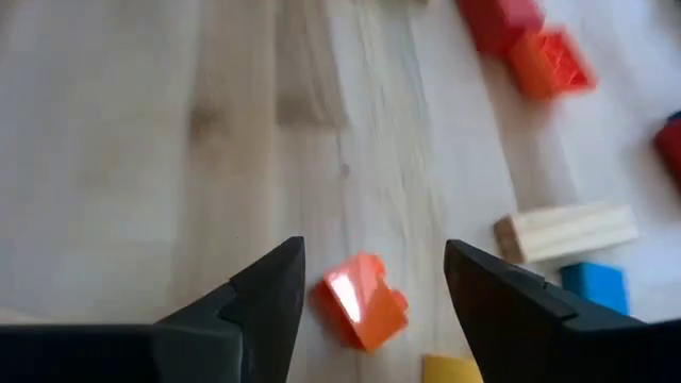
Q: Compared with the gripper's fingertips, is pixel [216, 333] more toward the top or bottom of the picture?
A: Bottom.
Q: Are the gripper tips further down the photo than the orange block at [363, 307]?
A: No.
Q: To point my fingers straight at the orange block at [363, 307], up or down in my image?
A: Down.
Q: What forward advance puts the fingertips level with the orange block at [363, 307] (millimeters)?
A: 18 mm.
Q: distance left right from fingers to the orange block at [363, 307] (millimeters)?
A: Left by 3 mm.
